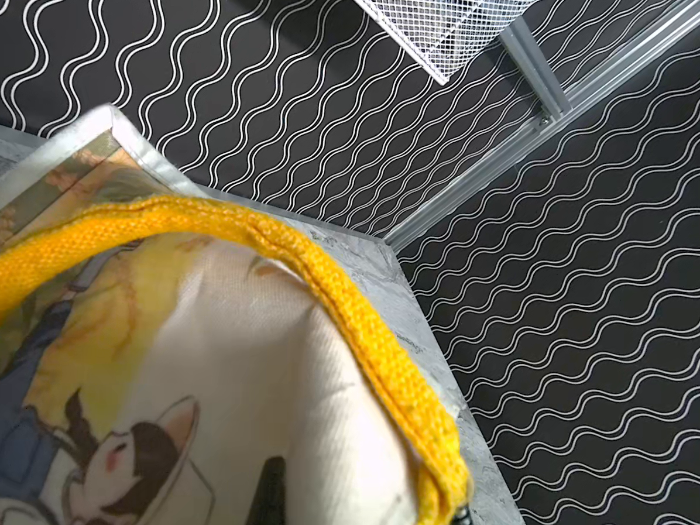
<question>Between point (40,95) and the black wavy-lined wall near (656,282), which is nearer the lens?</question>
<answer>point (40,95)</answer>
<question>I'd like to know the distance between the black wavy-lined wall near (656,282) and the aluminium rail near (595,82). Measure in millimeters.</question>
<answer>338</answer>
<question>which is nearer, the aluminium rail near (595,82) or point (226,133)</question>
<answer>point (226,133)</answer>
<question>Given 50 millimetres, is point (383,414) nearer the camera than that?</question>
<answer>no</answer>
